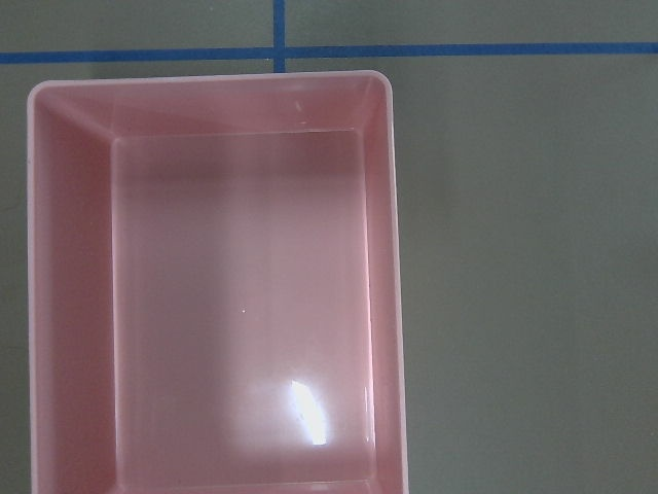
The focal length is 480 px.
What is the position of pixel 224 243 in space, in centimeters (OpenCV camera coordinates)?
(-9.2, -0.2, 41.5)

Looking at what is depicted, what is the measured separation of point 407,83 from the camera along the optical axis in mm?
425

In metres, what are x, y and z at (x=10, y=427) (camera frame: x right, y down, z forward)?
(-0.276, 0.157, 0.408)

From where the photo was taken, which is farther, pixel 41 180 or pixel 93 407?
pixel 93 407

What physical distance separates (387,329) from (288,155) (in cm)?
17.7

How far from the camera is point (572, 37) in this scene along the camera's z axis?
0.429 metres

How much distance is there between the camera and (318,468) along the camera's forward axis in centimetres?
40.8

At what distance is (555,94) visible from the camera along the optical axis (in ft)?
1.398

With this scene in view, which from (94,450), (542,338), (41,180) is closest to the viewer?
(41,180)

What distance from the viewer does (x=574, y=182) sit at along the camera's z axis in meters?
0.423

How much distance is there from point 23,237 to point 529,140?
1.496ft

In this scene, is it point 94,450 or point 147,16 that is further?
point 147,16

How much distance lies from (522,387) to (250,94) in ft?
1.089

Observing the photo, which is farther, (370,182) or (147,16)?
(147,16)

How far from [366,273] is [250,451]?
7.18 inches

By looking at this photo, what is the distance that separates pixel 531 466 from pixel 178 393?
0.311 meters

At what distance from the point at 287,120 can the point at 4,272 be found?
28.0cm

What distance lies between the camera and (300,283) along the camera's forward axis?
0.414 m

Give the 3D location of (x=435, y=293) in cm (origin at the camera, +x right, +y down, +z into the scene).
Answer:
(9.2, 4.2, 41.7)

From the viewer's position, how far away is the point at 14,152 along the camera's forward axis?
16.52 inches

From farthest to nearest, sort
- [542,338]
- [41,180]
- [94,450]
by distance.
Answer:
[542,338] → [94,450] → [41,180]

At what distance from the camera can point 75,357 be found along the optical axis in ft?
1.174

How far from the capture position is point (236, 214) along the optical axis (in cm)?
41.6
